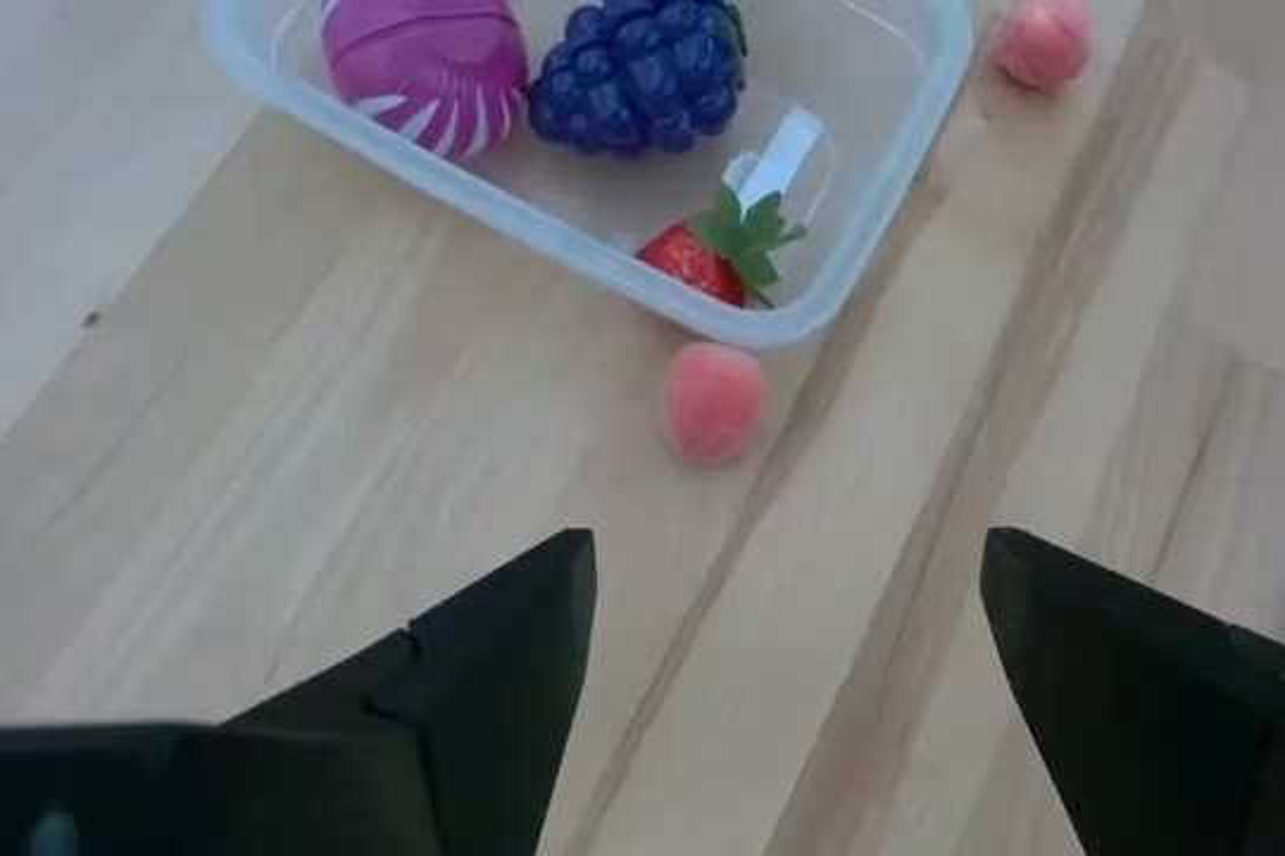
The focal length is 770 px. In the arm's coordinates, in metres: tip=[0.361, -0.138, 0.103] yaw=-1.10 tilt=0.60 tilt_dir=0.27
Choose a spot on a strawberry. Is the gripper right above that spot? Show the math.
Strawberry: at (698, 253)
Going straight down, the gripper lands at: (712, 596)
Error right in the picture ≈ -0.008 m
Error up in the picture ≈ 0.088 m
Picture right, in the arm's axes = (cos(yaw), sin(yaw)) = (cos(-1.10), sin(-1.10)) = (0.454, -0.891)
Picture up, in the arm's axes = (-sin(yaw), cos(yaw)) = (0.891, 0.454)
Move = error right · picture right + error up · picture up = -0.008 · (0.454, -0.891) + 0.088 · (0.891, 0.454) = (0.075, 0.047) m
Goal = tip + move = (0.361, -0.138) + (0.075, 0.047) = (0.436, -0.091) m
Distance to move = √(0.075² + 0.047²) = 0.089 m
Lined up (within 0.02 m)? 0.089 ≥ 0.02, so no
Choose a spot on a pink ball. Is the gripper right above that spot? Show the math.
Pink ball: at (717, 398)
Going straight down, the gripper lands at: (712, 596)
Error right in the picture ≈ -0.002 m
Error up in the picture ≈ 0.049 m
Picture right, in the arm's axes = (cos(yaw), sin(yaw)) = (cos(-1.10), sin(-1.10)) = (0.454, -0.891)
Picture up, in the arm's axes = (-sin(yaw), cos(yaw)) = (0.891, 0.454)
Move = error right · picture right + error up · picture up = -0.002 · (0.454, -0.891) + 0.049 · (0.891, 0.454) = (0.043, 0.024) m
Goal = tip + move = (0.361, -0.138) + (0.043, 0.024) = (0.404, -0.114) m
Distance to move = √(0.043² + 0.024²) = 0.049 m
Lined up (within 0.02 m)? 0.049 ≥ 0.02, so no
